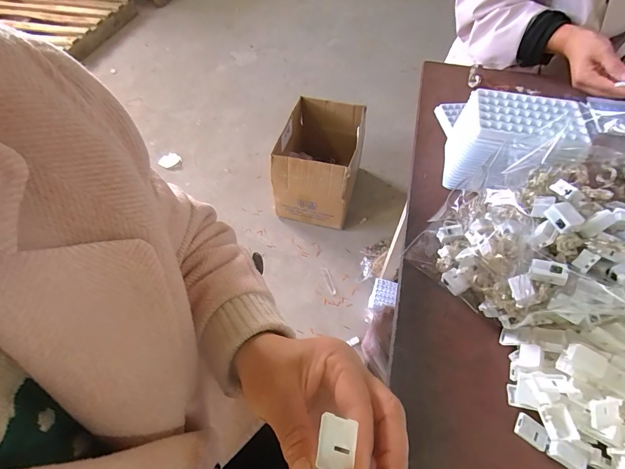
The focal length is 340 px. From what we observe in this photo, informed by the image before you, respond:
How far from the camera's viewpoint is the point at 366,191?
1479 millimetres

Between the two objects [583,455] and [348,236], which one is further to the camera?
[348,236]

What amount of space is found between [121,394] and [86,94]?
0.193m

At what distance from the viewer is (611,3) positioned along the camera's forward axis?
0.632 m

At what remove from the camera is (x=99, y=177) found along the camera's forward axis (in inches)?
8.47

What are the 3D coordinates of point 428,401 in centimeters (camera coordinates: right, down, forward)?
(11.0, 15.8, 32.1)

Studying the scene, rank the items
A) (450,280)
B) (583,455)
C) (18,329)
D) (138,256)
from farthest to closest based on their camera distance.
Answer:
(450,280) > (583,455) > (138,256) > (18,329)

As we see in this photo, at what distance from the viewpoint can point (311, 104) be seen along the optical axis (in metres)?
1.325

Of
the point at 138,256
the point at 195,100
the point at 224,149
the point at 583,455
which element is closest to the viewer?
the point at 138,256

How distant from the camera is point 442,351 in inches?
13.49

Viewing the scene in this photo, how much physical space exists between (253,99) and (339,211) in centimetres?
105.1

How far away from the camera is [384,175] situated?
1.502 m

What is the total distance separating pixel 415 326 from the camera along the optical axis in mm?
361

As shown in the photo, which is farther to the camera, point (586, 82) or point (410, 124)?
point (410, 124)

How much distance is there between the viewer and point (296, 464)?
0.178 m

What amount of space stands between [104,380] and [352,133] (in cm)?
127.3

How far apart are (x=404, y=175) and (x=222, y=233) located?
1232mm

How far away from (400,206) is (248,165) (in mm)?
689

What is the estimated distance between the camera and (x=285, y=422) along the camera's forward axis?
19.5cm

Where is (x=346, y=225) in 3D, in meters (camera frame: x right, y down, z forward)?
(0.136, -0.037, 1.380)

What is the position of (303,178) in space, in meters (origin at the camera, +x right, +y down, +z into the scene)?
(-0.029, -0.191, 1.155)

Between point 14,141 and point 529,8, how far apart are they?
808 mm

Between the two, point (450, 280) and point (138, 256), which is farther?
point (450, 280)
